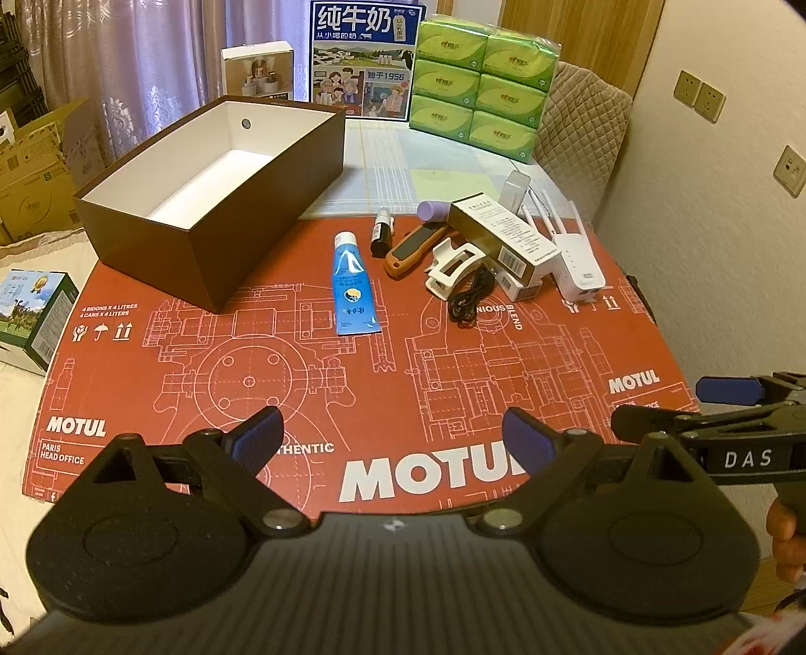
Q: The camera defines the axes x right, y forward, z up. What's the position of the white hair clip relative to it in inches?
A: (2.9, 17.7, 2.3)
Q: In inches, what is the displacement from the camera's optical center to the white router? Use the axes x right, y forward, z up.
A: (9.1, 17.1, 2.5)
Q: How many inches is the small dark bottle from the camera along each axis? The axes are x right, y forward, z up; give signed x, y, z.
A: (-0.6, 18.2, 4.1)
